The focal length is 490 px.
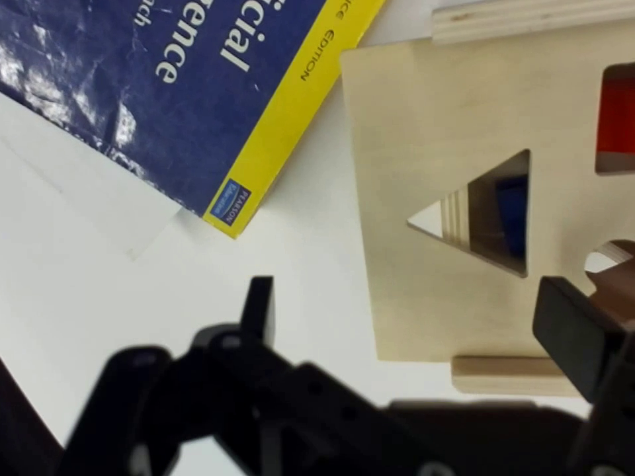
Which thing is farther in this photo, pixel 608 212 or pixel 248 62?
pixel 248 62

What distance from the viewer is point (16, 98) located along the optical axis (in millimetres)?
284

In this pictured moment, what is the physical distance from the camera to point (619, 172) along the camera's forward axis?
16.4cm

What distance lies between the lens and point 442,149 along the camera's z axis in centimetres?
17.0

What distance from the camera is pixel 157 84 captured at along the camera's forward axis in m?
0.269

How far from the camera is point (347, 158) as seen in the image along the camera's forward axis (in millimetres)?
304

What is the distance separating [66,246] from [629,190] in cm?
37.7

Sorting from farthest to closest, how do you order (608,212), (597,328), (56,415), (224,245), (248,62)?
1. (56,415)
2. (224,245)
3. (248,62)
4. (608,212)
5. (597,328)

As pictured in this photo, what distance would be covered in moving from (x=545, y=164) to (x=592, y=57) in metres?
0.035

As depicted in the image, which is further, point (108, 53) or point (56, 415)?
point (56, 415)

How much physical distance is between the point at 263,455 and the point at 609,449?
62 mm

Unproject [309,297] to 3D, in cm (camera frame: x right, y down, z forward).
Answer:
(-0.6, 4.3, 35.2)

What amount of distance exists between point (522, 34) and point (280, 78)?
13.6cm

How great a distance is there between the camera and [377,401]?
14.95 inches

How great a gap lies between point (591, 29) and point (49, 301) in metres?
0.438

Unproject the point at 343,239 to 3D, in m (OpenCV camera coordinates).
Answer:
(0.017, 0.001, 0.327)

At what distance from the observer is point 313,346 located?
37.1cm

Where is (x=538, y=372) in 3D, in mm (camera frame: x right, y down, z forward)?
(86, 53, 191)

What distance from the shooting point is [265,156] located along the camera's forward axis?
0.274m

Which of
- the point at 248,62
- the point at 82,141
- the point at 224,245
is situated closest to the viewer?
the point at 248,62

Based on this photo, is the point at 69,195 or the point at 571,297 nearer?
the point at 571,297

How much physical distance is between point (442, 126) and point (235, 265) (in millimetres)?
222

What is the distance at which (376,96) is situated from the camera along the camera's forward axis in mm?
167
